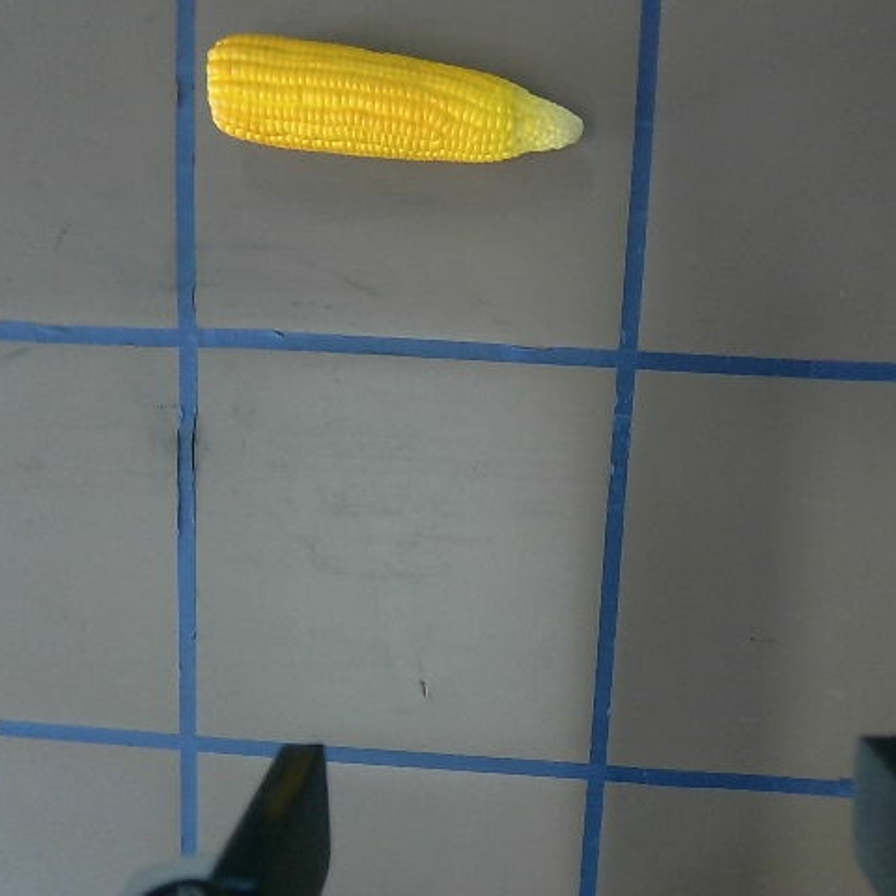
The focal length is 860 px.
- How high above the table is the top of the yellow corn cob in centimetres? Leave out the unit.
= 4.4
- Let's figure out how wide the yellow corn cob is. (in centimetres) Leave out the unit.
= 4.7
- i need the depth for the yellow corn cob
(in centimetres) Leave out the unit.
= 41.2
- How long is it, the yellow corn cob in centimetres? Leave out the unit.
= 18.2
